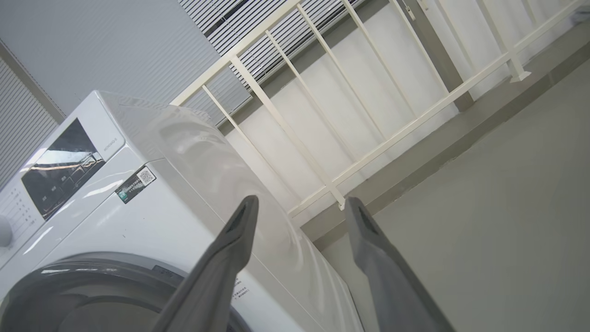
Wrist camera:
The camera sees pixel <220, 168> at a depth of five hundred fifty millimetres.
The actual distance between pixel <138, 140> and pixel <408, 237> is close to nine hundred eighteen millimetres.
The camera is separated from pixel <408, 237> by eight hundred seventy-four millimetres.
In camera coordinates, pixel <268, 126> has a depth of one thousand one hundred eighty millimetres.
